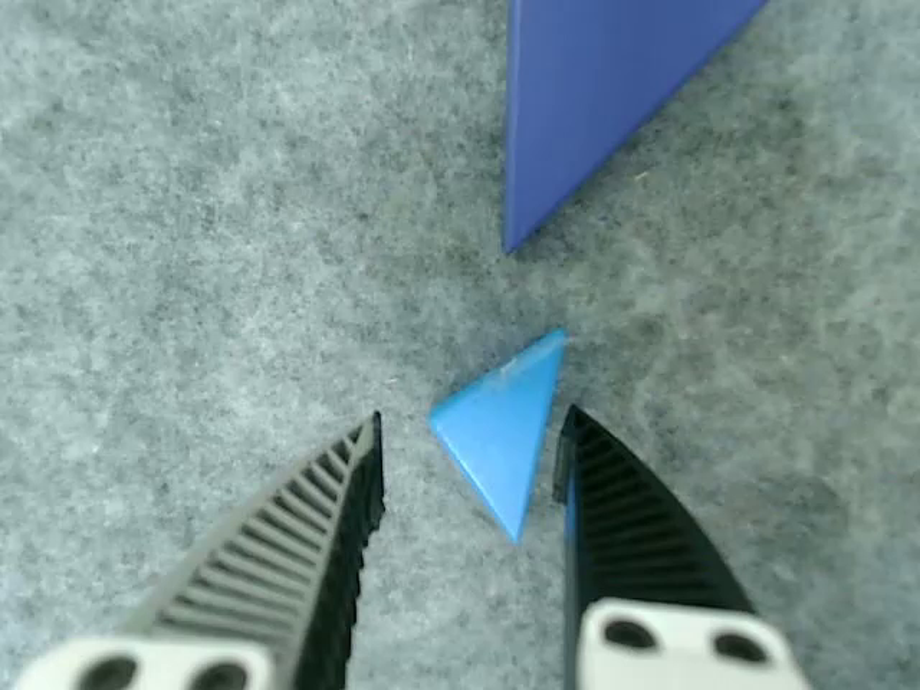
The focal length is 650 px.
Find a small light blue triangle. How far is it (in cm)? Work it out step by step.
Location: (503, 433)
Edges: (433, 410), (544, 436)
Size in pixels = √((544 − 433)² + (436 − 410)²) = 114 px
Actual size ≈ 2.4 cm
Distance = focal length × actual size ÷ size in pixels = 650 × 2.4 ÷ 114 = 13.7 cm
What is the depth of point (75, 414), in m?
0.14
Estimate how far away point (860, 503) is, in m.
0.15
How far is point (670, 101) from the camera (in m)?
0.13
